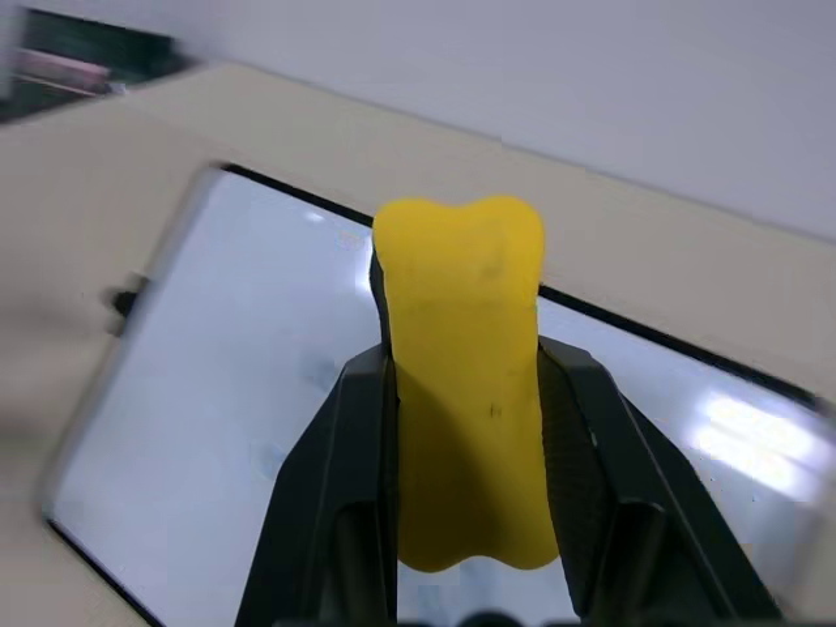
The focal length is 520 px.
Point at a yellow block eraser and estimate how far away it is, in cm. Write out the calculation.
Pixel: (465, 392)
Edge pixels: (457, 206), (473, 555)
Size in pixels = √((473 - 457)² + (555 - 206)²) = 349 px
Actual size ≈ 6.4 cm
Distance = focal length · actual size / size in pixels = 520 · 6.4 / 349 = 9.5 cm
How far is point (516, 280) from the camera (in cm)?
9.3
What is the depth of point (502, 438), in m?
0.090
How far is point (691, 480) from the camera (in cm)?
6.5
